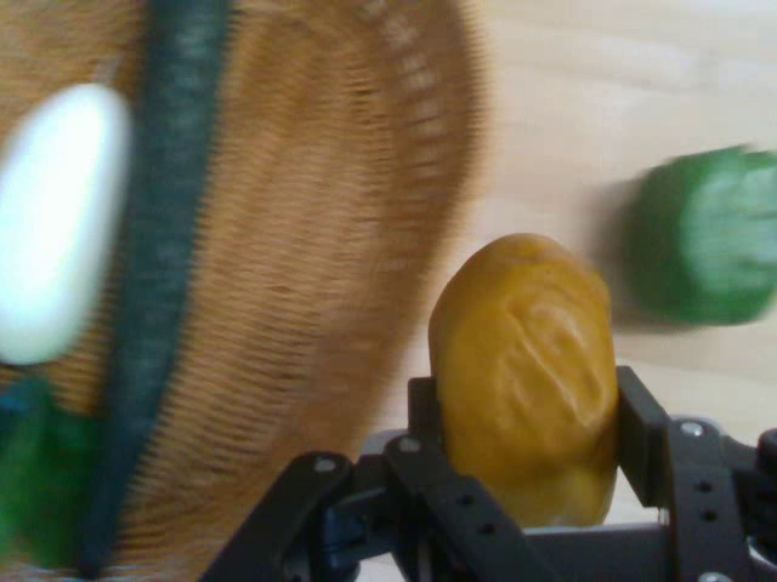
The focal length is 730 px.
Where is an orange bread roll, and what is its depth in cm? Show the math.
Position in the image: (529, 364)
Opposite edges: (436, 388), (616, 375)
Size in pixels = sqrt((616 - 436)^2 + (388 - 375)^2) = 180 px
Physical size: about 4.0 cm
Depth = focal length * physical size / size in pixels = 730 * 4.0 / 180 = 16.2 cm
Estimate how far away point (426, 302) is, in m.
0.31
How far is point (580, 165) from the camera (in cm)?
38.8
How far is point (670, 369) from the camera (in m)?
0.38
